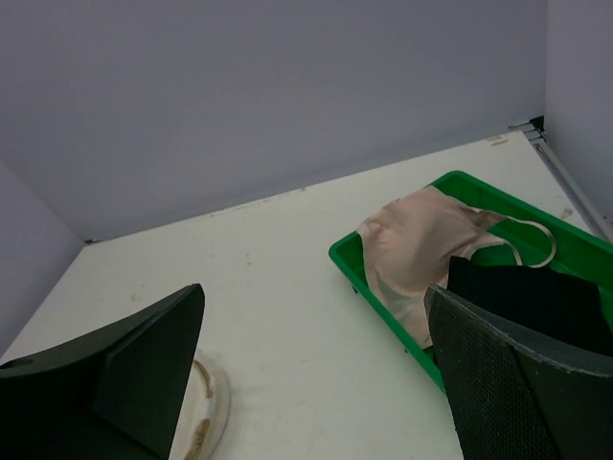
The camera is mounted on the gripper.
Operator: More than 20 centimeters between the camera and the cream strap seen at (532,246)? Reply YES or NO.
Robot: YES
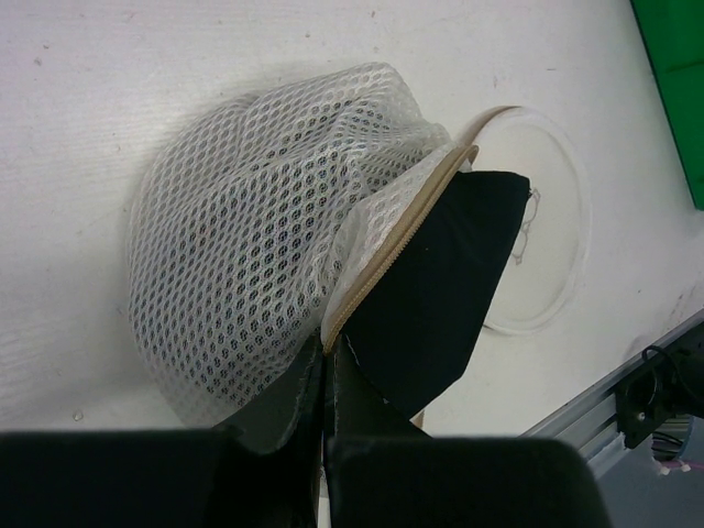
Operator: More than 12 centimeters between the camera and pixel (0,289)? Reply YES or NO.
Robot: YES
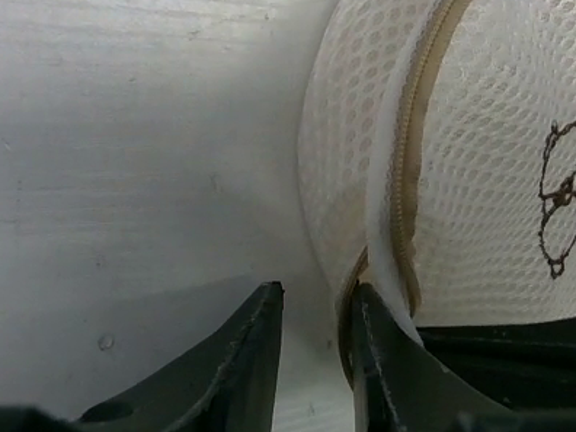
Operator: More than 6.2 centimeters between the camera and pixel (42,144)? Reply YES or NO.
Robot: YES
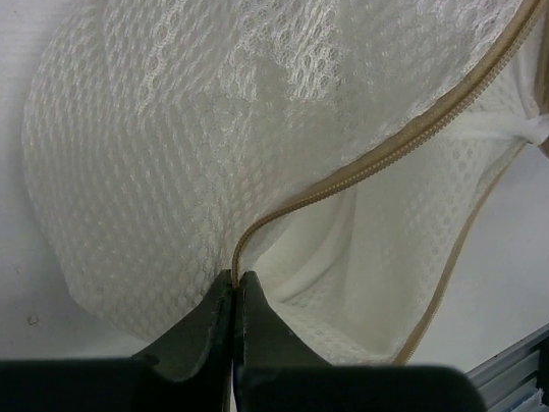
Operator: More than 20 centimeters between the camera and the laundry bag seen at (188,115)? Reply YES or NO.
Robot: NO
